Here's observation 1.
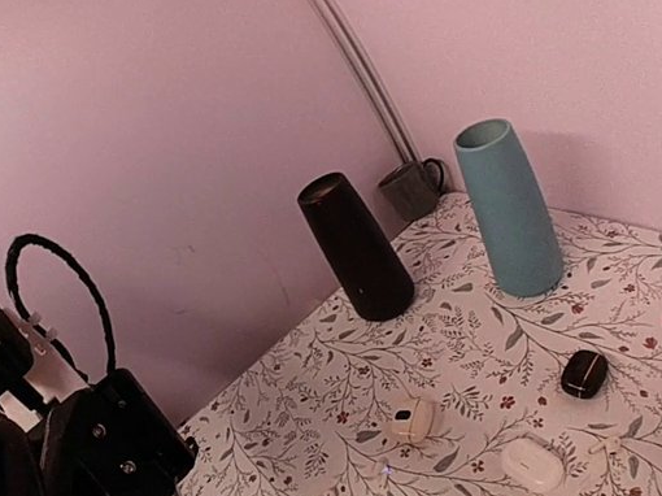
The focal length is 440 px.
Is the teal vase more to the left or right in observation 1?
right

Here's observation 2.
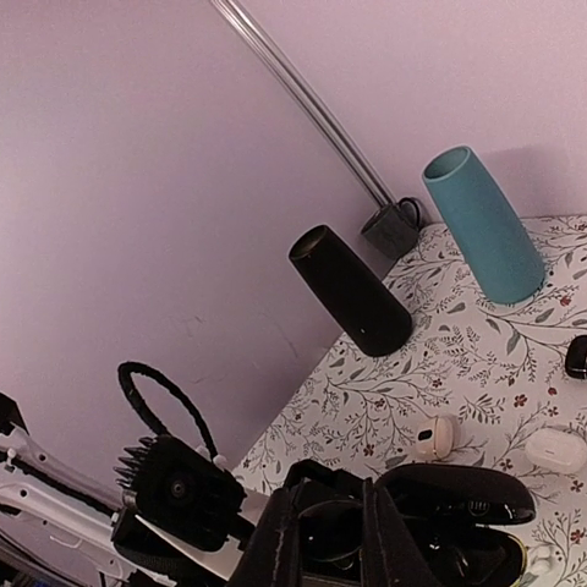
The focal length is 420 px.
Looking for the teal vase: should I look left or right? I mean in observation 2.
right

